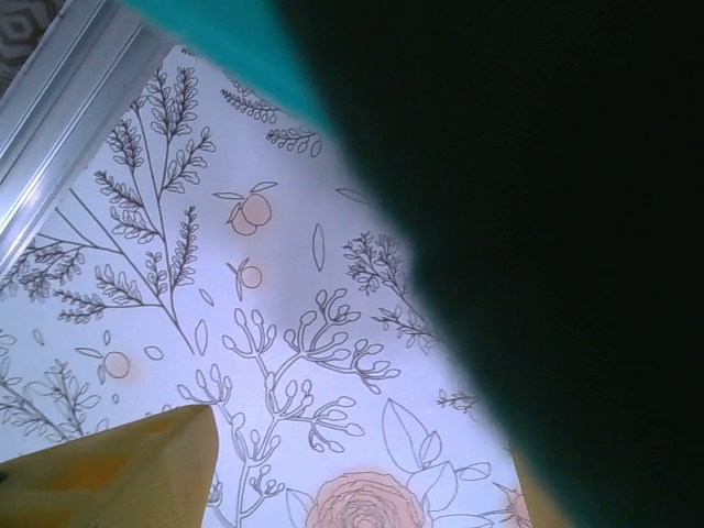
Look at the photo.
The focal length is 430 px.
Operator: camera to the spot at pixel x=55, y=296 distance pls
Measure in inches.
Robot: Depth: 5.5 in.
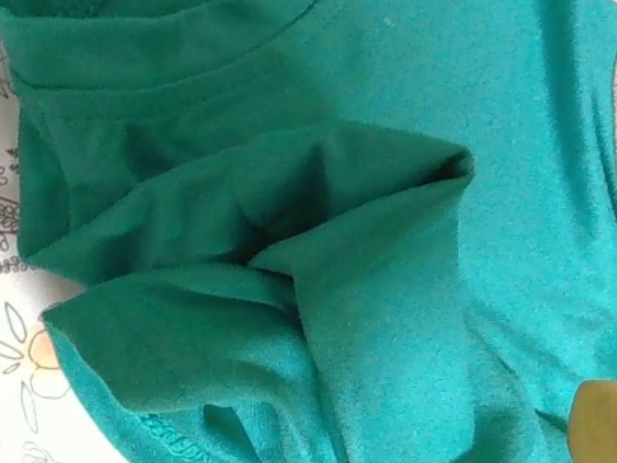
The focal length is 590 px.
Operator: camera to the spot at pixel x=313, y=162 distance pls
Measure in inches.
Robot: Depth: 5.0 in.
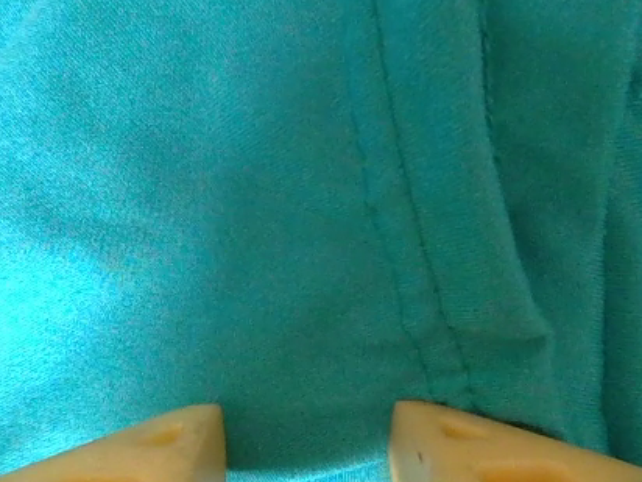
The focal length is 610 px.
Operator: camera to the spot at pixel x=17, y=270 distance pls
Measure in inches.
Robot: Depth: 3.7 in.
